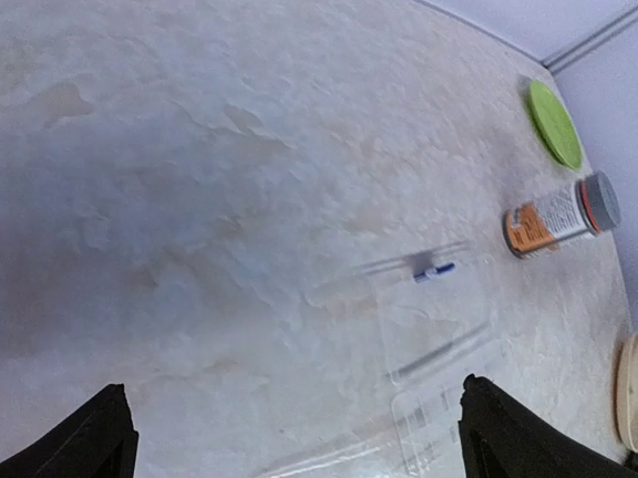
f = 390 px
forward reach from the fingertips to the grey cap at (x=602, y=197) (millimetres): 163
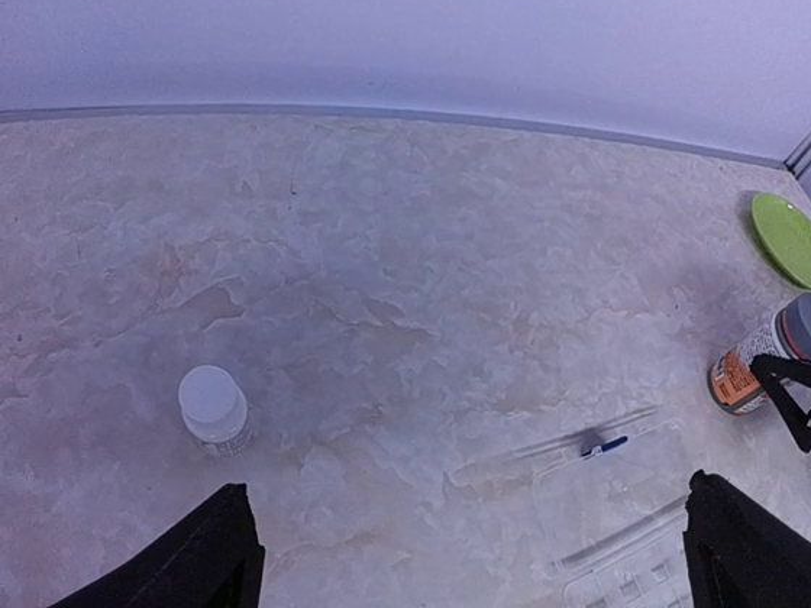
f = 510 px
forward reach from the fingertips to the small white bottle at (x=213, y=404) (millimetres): 95
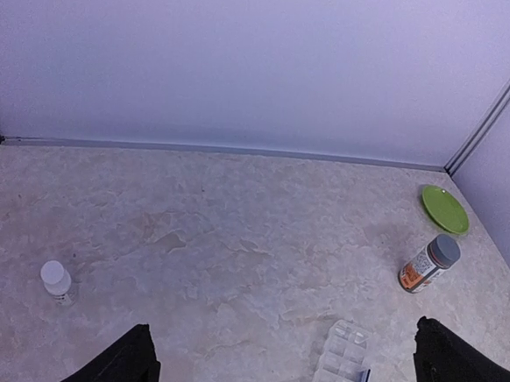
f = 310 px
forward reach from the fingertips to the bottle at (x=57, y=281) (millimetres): 126
